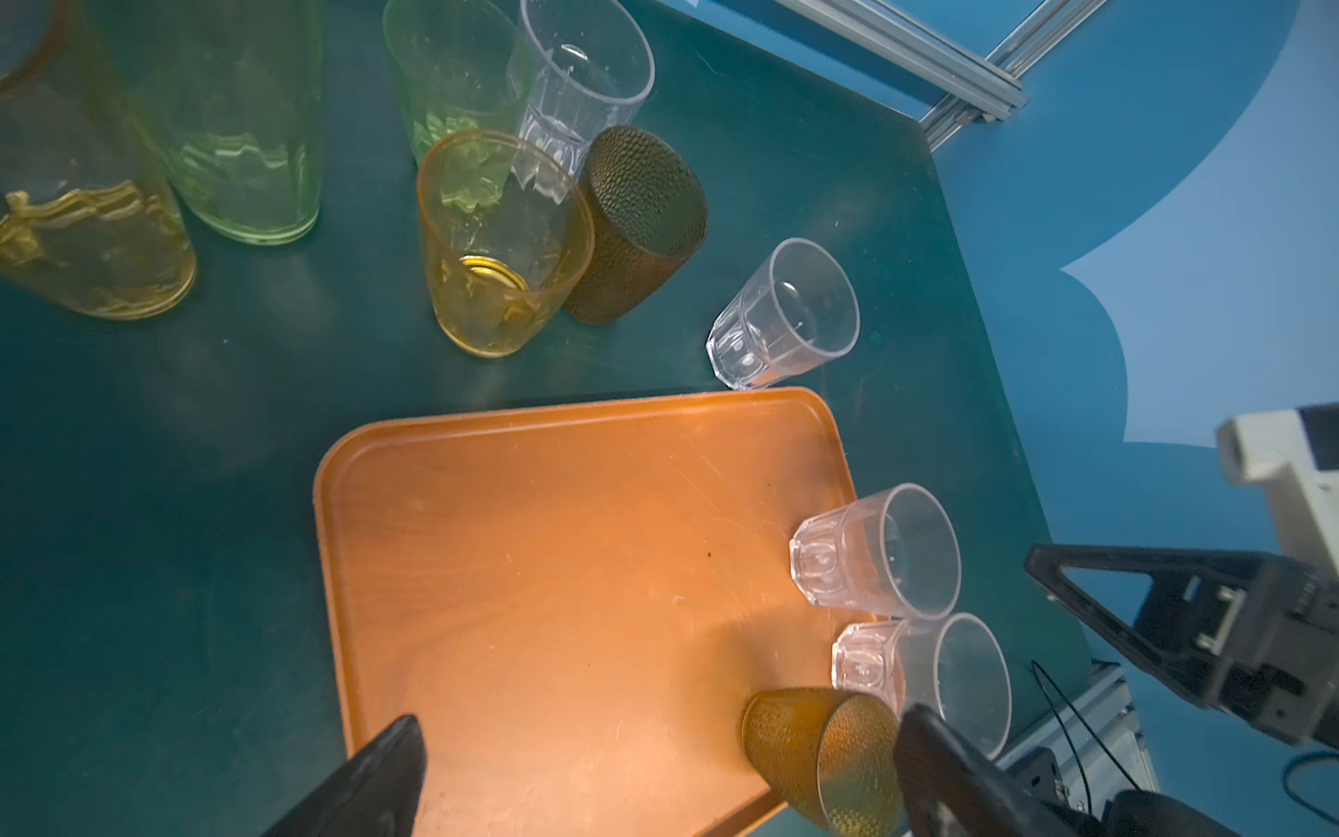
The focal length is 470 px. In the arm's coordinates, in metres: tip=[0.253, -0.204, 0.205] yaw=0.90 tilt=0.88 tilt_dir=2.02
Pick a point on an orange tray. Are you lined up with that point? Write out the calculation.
Orange tray: at (565, 600)
Going straight down, the gripper lands at: (490, 662)
Error right in the picture ≈ 0.040 m
Error up in the picture ≈ 0.030 m
Picture right, in the arm's axes = (cos(yaw), sin(yaw)) = (cos(0.90), sin(0.90)) = (0.622, 0.783)
Picture up, in the arm's axes = (-sin(yaw), cos(yaw)) = (-0.783, 0.622)
Move = error right * picture right + error up * picture up = 0.040 * (0.622, 0.783) + 0.030 * (-0.783, 0.622) = (0.001, 0.050) m
Target = tip + move = (0.253, -0.204) + (0.001, 0.050) = (0.254, -0.154) m
Length of the move = sqrt(0.001^2 + 0.050^2) = 0.050 m
Lined up (within 0.02 m)? 0.050 >= 0.02, so no
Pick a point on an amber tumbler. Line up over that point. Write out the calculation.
Amber tumbler: at (639, 184)
Going straight down, the gripper lands at: (490, 662)
Error right in the picture ≈ 0.038 m
Error up in the picture ≈ 0.232 m
Picture right, in the arm's axes = (cos(yaw), sin(yaw)) = (cos(0.90), sin(0.90)) = (0.622, 0.783)
Picture up, in the arm's axes = (-sin(yaw), cos(yaw)) = (-0.783, 0.622)
Move = error right * picture right + error up * picture up = 0.038 * (0.622, 0.783) + 0.232 * (-0.783, 0.622) = (-0.158, 0.174) m
Target = tip + move = (0.253, -0.204) + (-0.158, 0.174) = (0.095, -0.030) m
Length of the move = sqrt((-0.158)^2 + 0.174^2) = 0.235 m
Lined up to begin with (within 0.02 m)? 0.235 >= 0.02, so no
